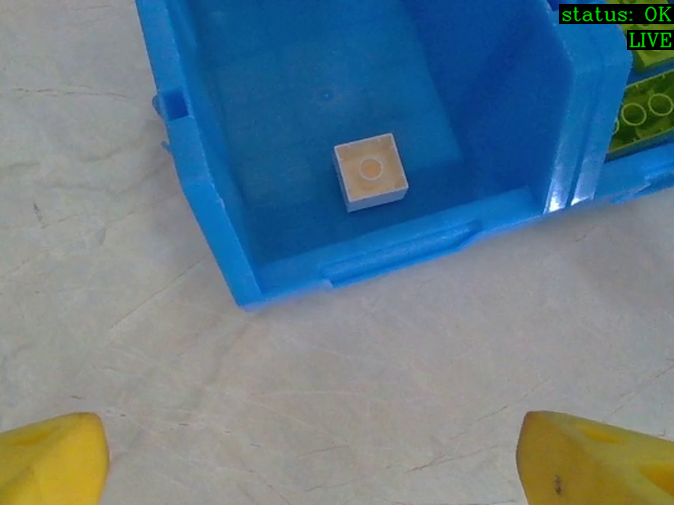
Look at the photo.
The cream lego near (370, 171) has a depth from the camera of twenty-six centimetres.
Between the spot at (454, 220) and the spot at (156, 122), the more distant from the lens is the spot at (156, 122).
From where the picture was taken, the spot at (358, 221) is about twenty-seven centimetres away.
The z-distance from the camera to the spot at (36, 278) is twenty-six centimetres.
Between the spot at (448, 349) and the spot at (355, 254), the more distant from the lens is the spot at (448, 349).
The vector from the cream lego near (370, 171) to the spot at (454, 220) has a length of six centimetres.
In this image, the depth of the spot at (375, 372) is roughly twenty-six centimetres.
